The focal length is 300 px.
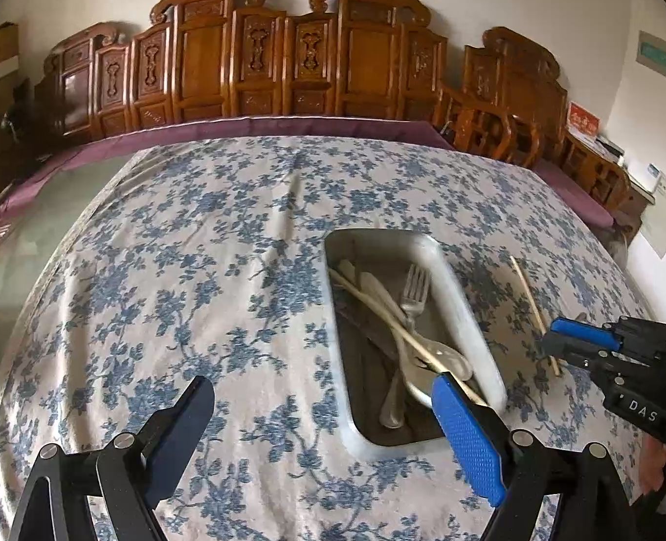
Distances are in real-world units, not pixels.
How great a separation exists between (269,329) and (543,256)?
439 millimetres

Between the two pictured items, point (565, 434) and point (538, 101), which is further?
point (538, 101)

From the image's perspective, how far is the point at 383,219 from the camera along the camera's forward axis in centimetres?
41.6

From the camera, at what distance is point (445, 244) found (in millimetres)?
392

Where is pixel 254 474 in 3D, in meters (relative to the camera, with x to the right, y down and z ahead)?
(-0.057, 0.147, 0.177)

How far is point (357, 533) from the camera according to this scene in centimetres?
15.1

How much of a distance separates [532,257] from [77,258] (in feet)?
2.229

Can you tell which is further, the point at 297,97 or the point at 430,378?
the point at 297,97

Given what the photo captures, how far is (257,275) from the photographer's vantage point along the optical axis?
315 mm

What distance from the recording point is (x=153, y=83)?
38.02 inches

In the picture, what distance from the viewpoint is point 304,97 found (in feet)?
3.655

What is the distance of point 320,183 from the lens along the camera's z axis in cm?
47.4

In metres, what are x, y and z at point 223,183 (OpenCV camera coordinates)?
(-0.179, -0.147, 0.460)

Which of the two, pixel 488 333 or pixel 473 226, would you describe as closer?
pixel 488 333

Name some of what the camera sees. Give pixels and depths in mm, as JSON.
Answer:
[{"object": "chopstick", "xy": [403, 333], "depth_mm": 246}, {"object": "fork", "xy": [415, 289], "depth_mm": 312}, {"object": "metal tray", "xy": [458, 319], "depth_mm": 256}]

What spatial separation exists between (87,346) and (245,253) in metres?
0.212

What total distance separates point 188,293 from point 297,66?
115.5 cm

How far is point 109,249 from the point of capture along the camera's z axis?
0.327 meters
